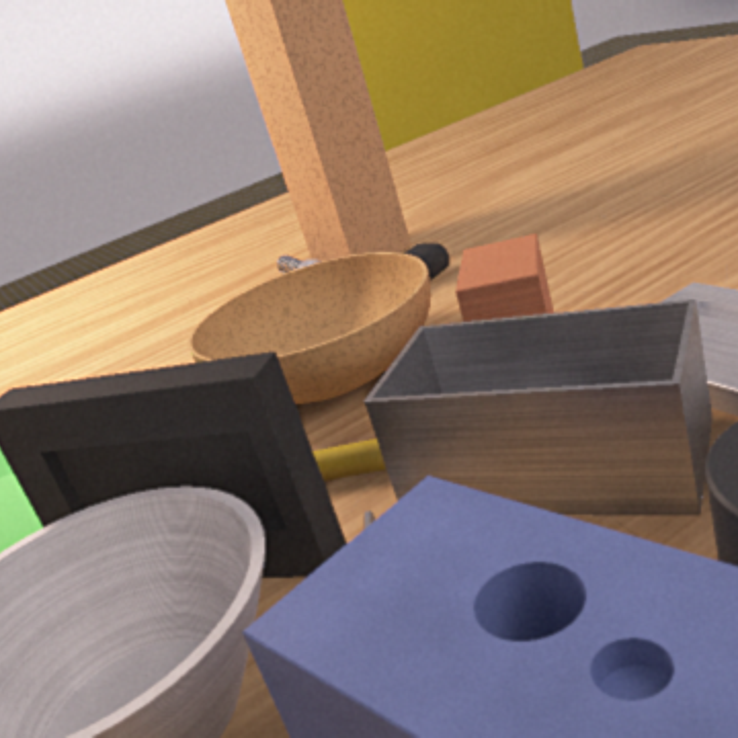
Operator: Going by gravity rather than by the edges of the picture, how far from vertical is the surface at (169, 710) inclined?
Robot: around 26°
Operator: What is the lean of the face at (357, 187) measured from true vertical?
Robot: around 0°
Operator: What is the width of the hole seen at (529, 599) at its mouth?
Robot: around 1.0 inches
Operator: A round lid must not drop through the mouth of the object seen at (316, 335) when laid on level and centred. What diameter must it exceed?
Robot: around 5.6 inches
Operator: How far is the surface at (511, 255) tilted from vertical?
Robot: around 90°
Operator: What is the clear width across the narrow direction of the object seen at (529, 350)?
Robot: around 2.5 inches
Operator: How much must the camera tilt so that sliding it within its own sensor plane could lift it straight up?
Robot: around 24°
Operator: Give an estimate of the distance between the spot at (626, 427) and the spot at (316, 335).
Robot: around 11.6 inches
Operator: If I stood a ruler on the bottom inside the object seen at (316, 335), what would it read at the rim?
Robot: around 1.8 inches
